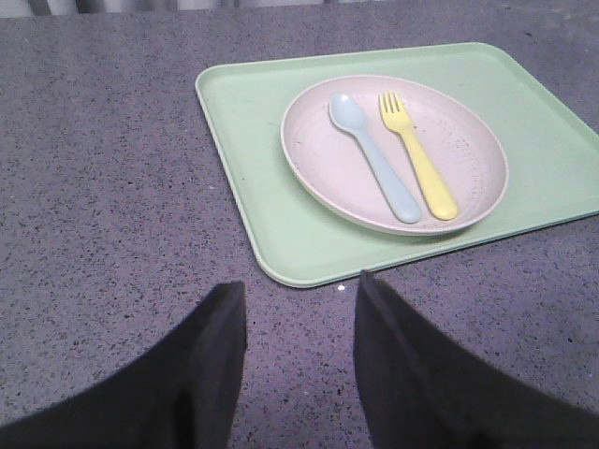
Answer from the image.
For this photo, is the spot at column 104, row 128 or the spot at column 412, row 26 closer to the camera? Should be the spot at column 104, row 128.
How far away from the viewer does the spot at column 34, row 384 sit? Close to 10.4 inches.
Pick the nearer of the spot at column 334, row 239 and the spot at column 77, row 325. The nearer one is the spot at column 77, row 325.
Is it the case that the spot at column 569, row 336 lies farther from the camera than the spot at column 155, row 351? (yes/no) yes
